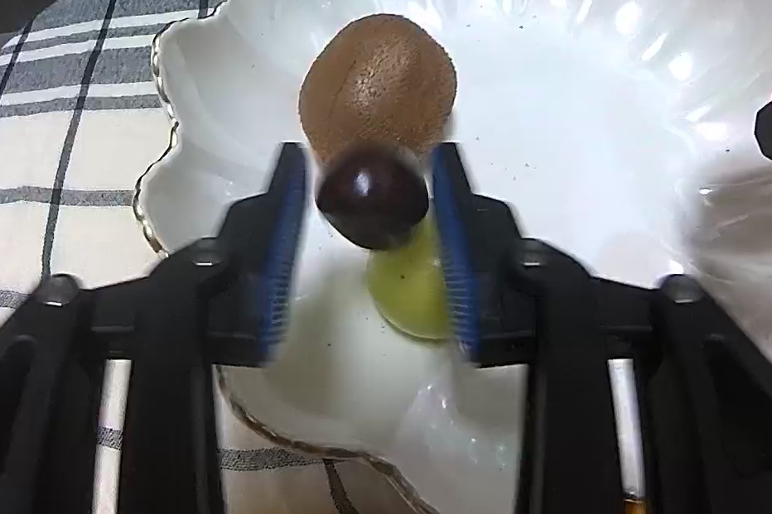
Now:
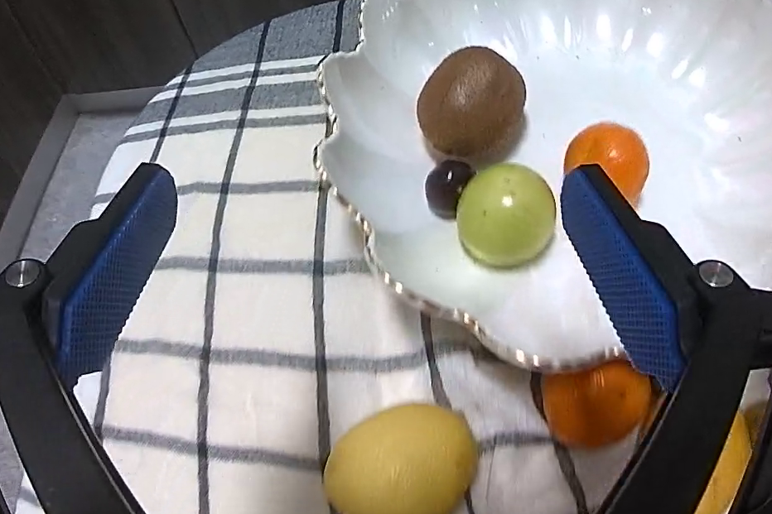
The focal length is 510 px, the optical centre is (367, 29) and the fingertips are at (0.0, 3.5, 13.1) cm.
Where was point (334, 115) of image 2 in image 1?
[174, 117]
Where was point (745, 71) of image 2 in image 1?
[739, 62]
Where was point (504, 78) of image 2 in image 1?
[427, 66]
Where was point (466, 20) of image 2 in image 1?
out of view
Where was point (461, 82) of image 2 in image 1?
[364, 71]
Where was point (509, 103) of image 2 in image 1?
[432, 102]
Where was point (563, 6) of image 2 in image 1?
out of view
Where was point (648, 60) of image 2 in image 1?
[617, 39]
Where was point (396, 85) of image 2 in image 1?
[274, 62]
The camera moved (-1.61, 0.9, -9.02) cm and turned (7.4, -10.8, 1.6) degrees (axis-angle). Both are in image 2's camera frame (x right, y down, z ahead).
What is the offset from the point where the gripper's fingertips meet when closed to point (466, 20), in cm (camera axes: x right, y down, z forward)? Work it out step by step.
Match in image 1: out of view, so can't triangulate
Depth by eye ≈ 33.7 cm
Right of the camera = (x - centre x) * depth / focal length = (466 - 367) * 33.7 / 510 = 6.5 cm
Down from the camera = (y - centre y) * depth / focal length = (20 - 29) * 33.7 / 510 = -0.6 cm
Offset = (right, down, depth) - fingertips = (6.5, -0.6, 33.7) - (0.0, 3.5, 13.1) = (6.5, -4.1, 20.6) cm
Between the fingers? no
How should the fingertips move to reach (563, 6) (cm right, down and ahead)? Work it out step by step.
Match in image 1: out of view, so can't triangulate
Depth by eye ≈ 33.7 cm
Right of the camera ≈ 13.7 cm
Down from the camera ≈ -1.6 cm
Offset = (right, down, depth) - fingertips = (13.7, -1.6, 33.7) - (0.0, 3.5, 13.1) = (13.7, -5.1, 20.6) cm
Between the fingers? no
